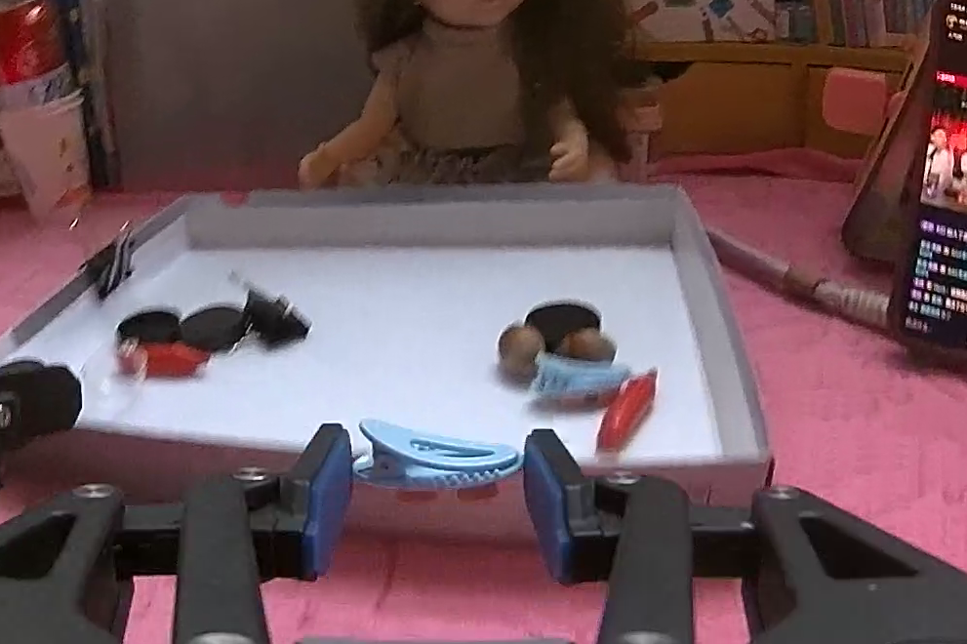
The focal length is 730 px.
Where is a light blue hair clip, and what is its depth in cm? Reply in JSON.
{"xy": [560, 380], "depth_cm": 27.2}
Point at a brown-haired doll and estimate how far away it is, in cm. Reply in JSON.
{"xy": [495, 45], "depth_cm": 44.3}
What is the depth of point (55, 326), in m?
0.320
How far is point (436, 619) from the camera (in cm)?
19.0
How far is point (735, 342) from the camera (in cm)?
24.6
